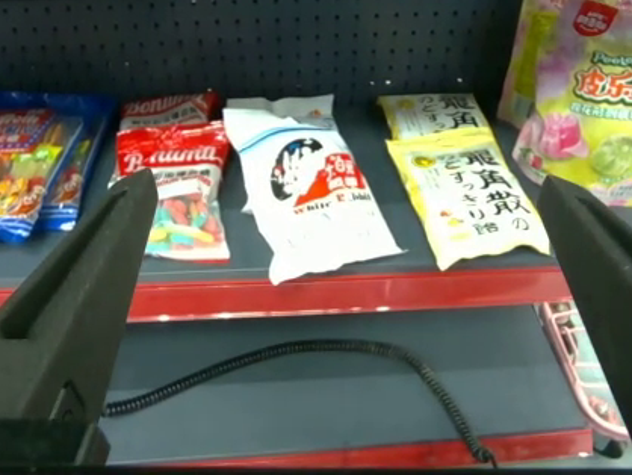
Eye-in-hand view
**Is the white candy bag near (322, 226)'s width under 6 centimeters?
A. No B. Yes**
A

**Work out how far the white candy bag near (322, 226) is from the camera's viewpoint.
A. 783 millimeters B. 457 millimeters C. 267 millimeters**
B

